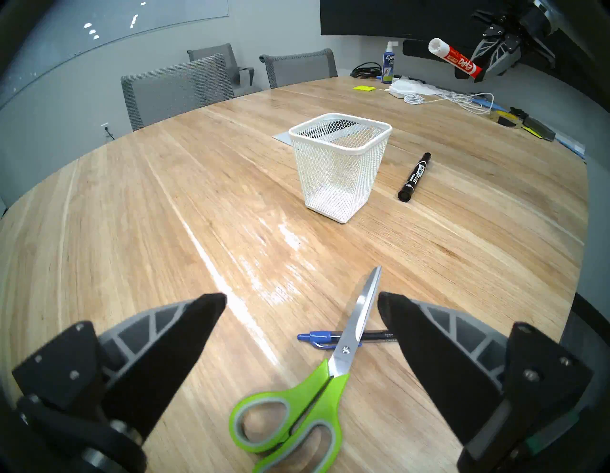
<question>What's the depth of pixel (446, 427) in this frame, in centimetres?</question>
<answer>It's roughly 14.2cm from the lens.</answer>
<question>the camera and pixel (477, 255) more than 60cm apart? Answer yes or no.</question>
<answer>no</answer>
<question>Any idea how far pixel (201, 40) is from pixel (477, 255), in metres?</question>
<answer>That's roughly 2.775m.</answer>
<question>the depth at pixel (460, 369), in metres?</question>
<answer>Estimated at 0.057m.</answer>
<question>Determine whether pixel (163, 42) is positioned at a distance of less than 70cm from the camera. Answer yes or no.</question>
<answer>no</answer>
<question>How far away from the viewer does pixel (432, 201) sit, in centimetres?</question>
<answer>Estimated at 33.6cm.</answer>
